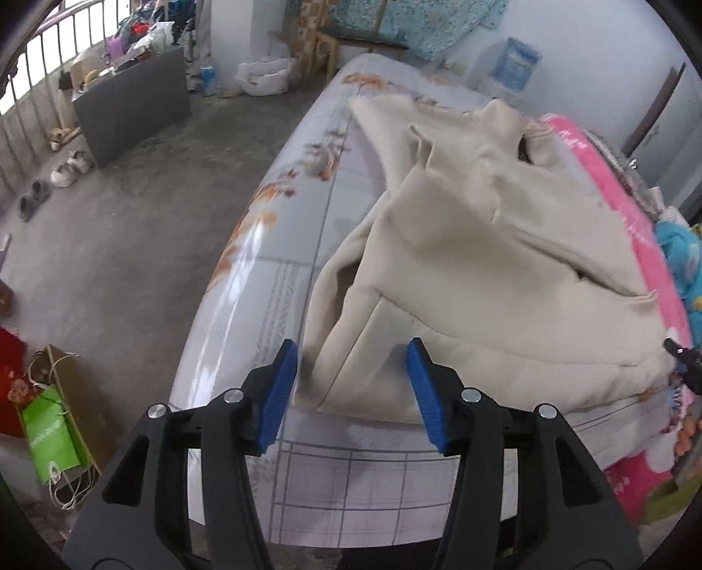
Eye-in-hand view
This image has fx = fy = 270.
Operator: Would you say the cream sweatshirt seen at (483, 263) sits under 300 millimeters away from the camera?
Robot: yes
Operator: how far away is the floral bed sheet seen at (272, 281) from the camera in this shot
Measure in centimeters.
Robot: 14.9 centimeters
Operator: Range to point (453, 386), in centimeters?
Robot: 8.2 centimeters
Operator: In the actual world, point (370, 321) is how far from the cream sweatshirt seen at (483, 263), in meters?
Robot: 0.088 meters
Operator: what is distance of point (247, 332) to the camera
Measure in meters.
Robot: 0.133 meters
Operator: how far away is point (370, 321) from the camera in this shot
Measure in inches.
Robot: 4.7 inches
